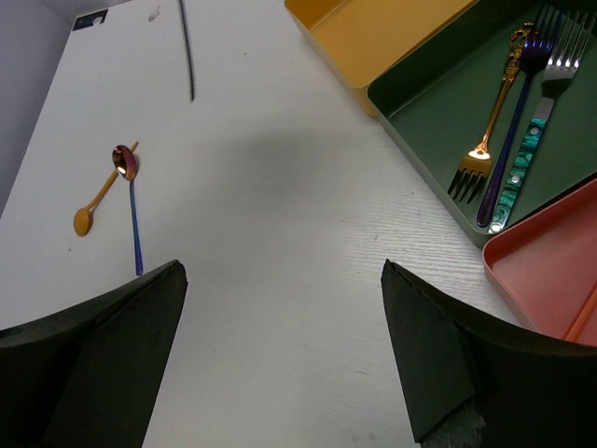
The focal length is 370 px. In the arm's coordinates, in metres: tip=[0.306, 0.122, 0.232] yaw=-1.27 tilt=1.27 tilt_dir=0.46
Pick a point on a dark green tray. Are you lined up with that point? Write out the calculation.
Dark green tray: at (434, 98)
Spot straight below the gripper: (396, 321)
Offset right in the image ≈ 0.058 m
Offset up in the image ≈ 0.222 m
Image right, in the arm's axes = (cos(yaw), sin(yaw)) = (cos(-1.27), sin(-1.27)) = (0.296, -0.955)
Image up, in the arm's axes = (-sin(yaw), cos(yaw)) = (0.955, 0.296)
Move = offset right · image right + offset up · image up = 0.058 · (0.296, -0.955) + 0.222 · (0.955, 0.296) = (0.229, 0.010) m
Goal = tip + move = (0.306, 0.122) + (0.229, 0.010) = (0.535, 0.132) m
Distance to move = √(0.229² + 0.010²) = 0.229 m
Lined up (within 0.02 m)? 0.229 ≥ 0.02, so no
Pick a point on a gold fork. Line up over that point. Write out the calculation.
Gold fork: at (473, 170)
Spot straight below the gripper: (396, 321)
Offset right in the image ≈ 0.083 m
Offset up in the image ≈ 0.132 m
Image right, in the arm's axes = (cos(yaw), sin(yaw)) = (cos(-1.27), sin(-1.27)) = (0.296, -0.955)
Image up, in the arm's axes = (-sin(yaw), cos(yaw)) = (0.955, 0.296)
Move = offset right · image right + offset up · image up = 0.083 · (0.296, -0.955) + 0.132 · (0.955, 0.296) = (0.151, -0.040) m
Goal = tip + move = (0.306, 0.122) + (0.151, -0.040) = (0.457, 0.082) m
Distance to move = √(0.151² + (-0.040)²) = 0.156 m
Lined up before moving (within 0.02 m)? 0.156 ≥ 0.02, so no
